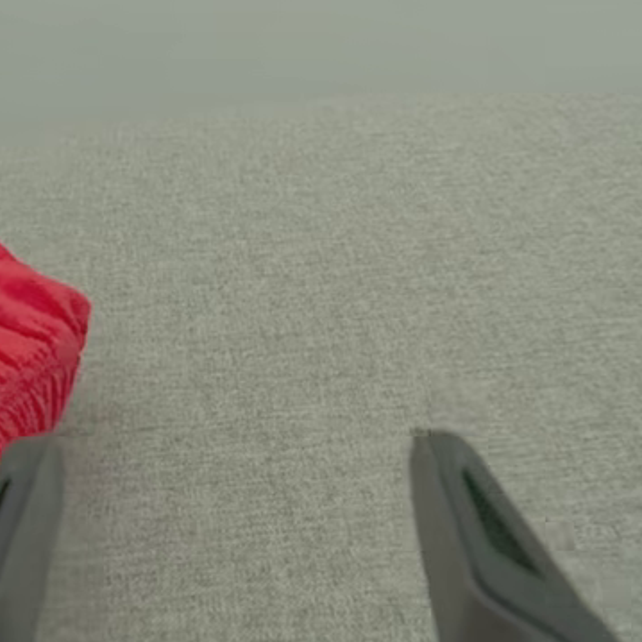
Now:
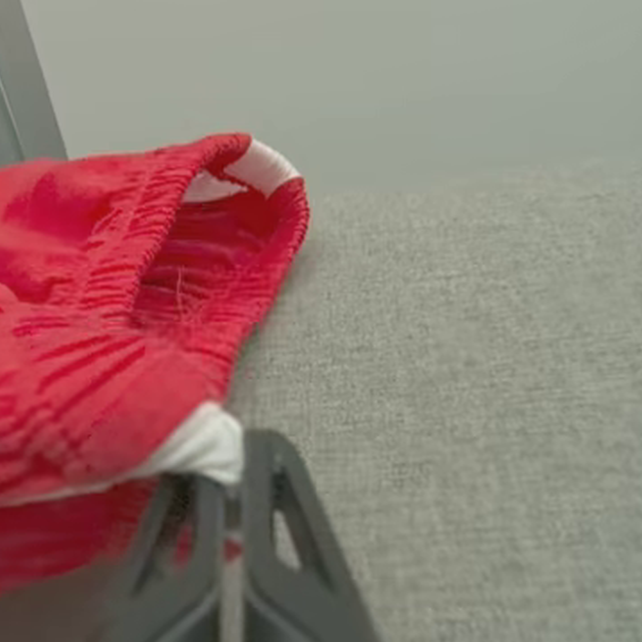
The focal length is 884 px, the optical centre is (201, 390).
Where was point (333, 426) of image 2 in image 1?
[32, 237]
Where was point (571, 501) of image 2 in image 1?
[163, 265]
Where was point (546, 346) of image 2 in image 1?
[173, 194]
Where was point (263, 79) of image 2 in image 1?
[41, 51]
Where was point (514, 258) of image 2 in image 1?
[171, 151]
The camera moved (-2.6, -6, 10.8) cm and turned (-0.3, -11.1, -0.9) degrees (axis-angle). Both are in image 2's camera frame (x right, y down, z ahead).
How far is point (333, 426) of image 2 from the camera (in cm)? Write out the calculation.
Match in image 1: (32, 237)
Lens distortion: small
Corrected for the turn = (32, 237) rotated by (0.3, 11.1, 0.9) degrees = (208, 234)
Shift in y = 234 − 426 = -192 px
Pixels from centre = 234 − 390 = -156 px
Depth = (focal length × move down − pixels from centre × move ahead) / shift = (884 × (-6) − (-156) × 10.8) / (-192) = (-5304 − (-1684.8)) / (-192) = -3619.2 / (-192) = 18.8 cm
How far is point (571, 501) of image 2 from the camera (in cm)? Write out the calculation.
Match in image 1: (163, 265)
Lens distortion: small
Corrected for the turn = (163, 265) rotated by (0.3, 11.1, 0.9) degrees = (337, 260)
Shift in y = 260 − 501 = -241 px
Pixels from centre = 260 − 390 = -130 px
Depth = (focal length × move down − pixels from centre × move ahead) / shift = (884 × (-6) − (-130) × 10.8) / (-241) = (-5304 − (-1404)) / (-241) = -3900 / (-241) = 16.2 cm
